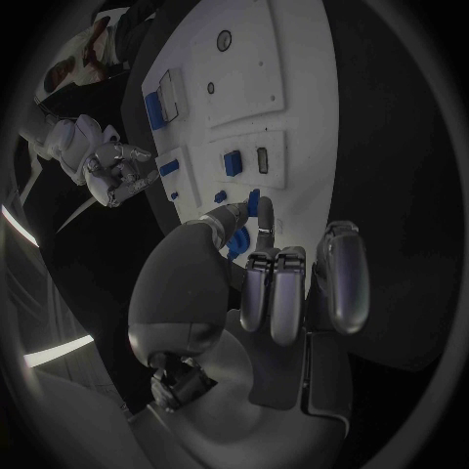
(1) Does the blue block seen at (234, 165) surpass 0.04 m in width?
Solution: No
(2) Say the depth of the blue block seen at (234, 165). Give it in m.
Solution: 0.150 m
